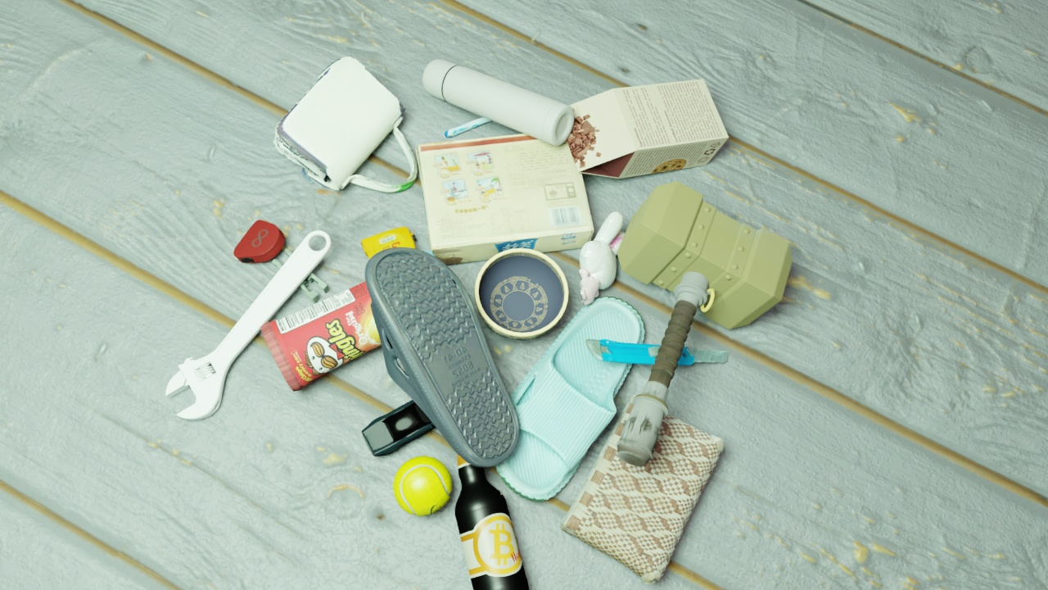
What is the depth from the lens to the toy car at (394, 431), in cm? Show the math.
Edge pixels: (368, 445), (424, 412)
True span across the view ≈ 7.6 cm
Span in pixels = √((424 - 368)² + (445 - 412)²) = 65 px
Focal length ≈ 750 px
Depth = focal length · true span / span in pixels = 750 · 7.6 / 65 = 87.7 cm
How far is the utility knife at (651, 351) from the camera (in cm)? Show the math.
Edge pixels: (588, 347), (727, 361)
True span across the view ≈ 17.0 cm
Span in pixels = √((727 - 588)² + (361 - 347)²) = 140 px
Depth = focal length · true span / span in pixels = 750 · 17.0 / 140 = 91.1 cm
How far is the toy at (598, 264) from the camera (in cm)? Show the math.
Edge pixels: (605, 218), (594, 300)
True span across the view ≈ 10.4 cm
Span in pixels = √((605 - 594)² + (300 - 218)²) = 83 px
Depth = focal length · true span / span in pixels = 750 · 10.4 / 83 = 94.0 cm
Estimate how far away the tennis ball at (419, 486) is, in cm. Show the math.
Edge pixels: (422, 455), (422, 516)
True span across the view ≈ 6.7 cm
Span in pixels = 516 - 455 = 61 px
Depth = focal length · true span / span in pixels = 750 · 6.7 / 61 = 82.4 cm
